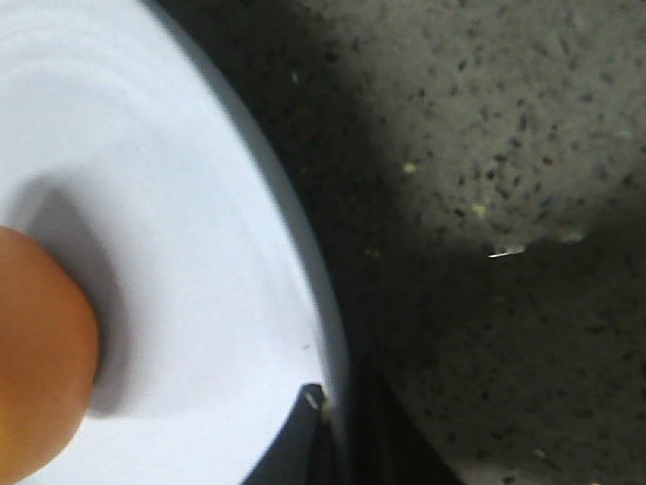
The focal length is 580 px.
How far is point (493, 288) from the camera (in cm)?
11.7
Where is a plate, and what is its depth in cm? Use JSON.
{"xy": [112, 147], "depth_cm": 14.7}
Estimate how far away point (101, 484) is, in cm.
18.2
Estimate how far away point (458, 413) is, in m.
0.128
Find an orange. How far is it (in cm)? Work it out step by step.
Location: (28, 320)
Edges: (30, 238), (30, 473)
Apparent size = 473 - 238 = 235 px
Physical size ~ 6.3 cm
Distance from the camera = focal length * physical size / apparent size = 580 * 6.3 / 235 = 15.5 cm
